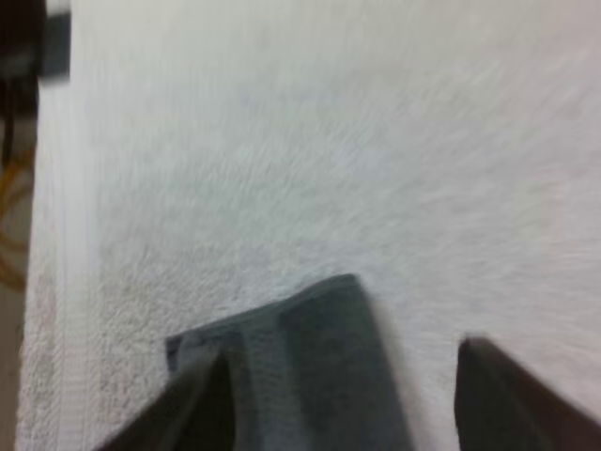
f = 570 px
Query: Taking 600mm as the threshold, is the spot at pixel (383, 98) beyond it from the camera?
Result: No
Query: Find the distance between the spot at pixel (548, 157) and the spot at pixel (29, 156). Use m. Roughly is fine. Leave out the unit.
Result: 0.33
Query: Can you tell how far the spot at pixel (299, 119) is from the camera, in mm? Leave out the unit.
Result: 361
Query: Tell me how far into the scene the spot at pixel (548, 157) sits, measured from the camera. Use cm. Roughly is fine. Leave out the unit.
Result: 34
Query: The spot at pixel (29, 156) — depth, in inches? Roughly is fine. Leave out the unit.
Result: 15
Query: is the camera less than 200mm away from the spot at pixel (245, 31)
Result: No
